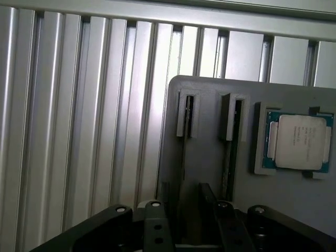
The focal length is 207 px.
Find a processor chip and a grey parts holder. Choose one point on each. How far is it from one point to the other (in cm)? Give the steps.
Processor chip: pixel (298, 141), depth: about 15.9 cm
Grey parts holder: pixel (210, 99), depth: about 17.3 cm
Gap in the image plane: about 7.5 cm
Depth gap = 17.3 - 15.9 = 1.4 cm
Total distance = sqrt(gap in the image plane^2 + depth gap^2) = sqrt(7.5^2 + 1.4^2) = 7.6 cm
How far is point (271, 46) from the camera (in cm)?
18.2
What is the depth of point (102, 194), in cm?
18.4
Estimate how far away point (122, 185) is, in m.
0.184
